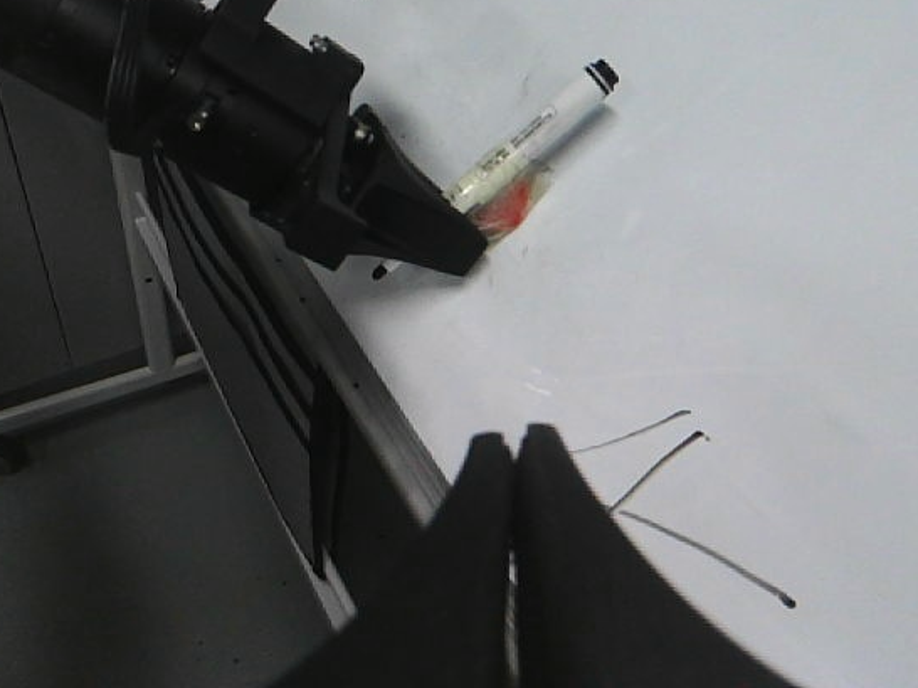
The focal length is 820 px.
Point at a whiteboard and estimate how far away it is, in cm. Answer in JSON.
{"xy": [789, 246], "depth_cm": 31.1}
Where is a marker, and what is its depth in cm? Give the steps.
Pixel: (505, 162)
Edge pixels: (454, 208), (613, 70)
Span in pixels = sqrt((613 - 454)^2 + (208 - 70)^2) = 211 px
Physical span: about 9.4 cm
Distance = focal length * physical span / span in pixels = 820 * 9.4 / 211 = 36.5 cm
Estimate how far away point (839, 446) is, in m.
0.279
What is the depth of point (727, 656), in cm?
6.4
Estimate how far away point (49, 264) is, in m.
1.260
